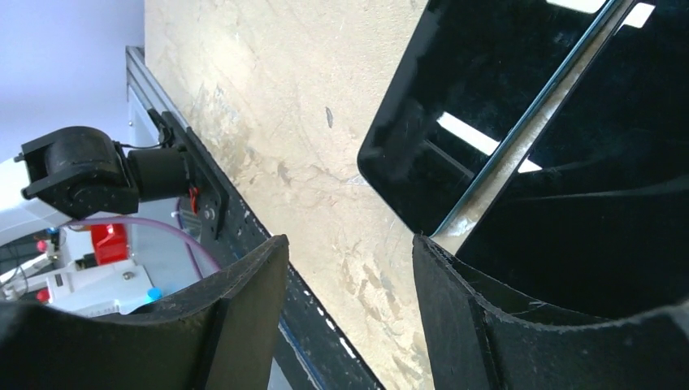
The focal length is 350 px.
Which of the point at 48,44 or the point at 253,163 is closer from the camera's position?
the point at 253,163

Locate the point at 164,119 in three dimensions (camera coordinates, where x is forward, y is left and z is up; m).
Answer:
(0.468, 0.249, 0.107)

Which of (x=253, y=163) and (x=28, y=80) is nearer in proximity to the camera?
(x=253, y=163)

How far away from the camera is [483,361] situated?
6.9cm

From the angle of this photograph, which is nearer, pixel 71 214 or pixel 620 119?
pixel 620 119

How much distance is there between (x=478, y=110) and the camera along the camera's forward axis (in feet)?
0.518

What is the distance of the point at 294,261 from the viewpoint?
311 millimetres

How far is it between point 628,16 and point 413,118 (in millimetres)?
94

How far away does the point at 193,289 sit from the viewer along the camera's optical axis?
8.9 cm

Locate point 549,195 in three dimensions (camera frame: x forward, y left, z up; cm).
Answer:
(14.1, -8.0, 0.2)

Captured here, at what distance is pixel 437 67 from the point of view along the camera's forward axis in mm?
169

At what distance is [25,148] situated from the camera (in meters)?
0.339

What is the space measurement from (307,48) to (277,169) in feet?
0.343

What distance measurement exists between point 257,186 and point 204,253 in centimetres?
17.3

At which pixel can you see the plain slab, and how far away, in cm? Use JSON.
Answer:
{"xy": [593, 203], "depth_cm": 13.0}

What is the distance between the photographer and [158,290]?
67.3 cm

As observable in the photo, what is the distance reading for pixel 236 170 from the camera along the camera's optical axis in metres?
0.366

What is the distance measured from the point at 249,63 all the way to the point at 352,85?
13.5 centimetres
